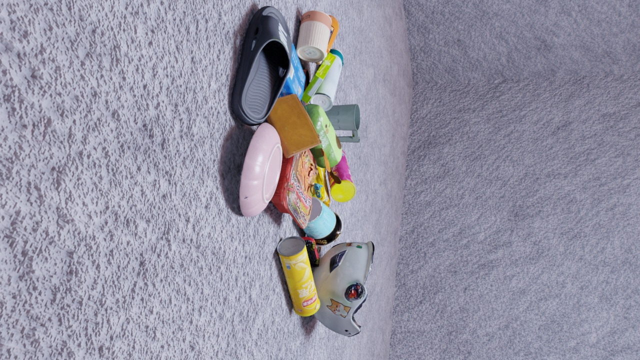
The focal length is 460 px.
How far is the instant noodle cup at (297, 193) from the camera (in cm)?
107.2
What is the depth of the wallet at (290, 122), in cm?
101.3
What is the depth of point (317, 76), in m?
1.20
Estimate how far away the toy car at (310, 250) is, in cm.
124.6
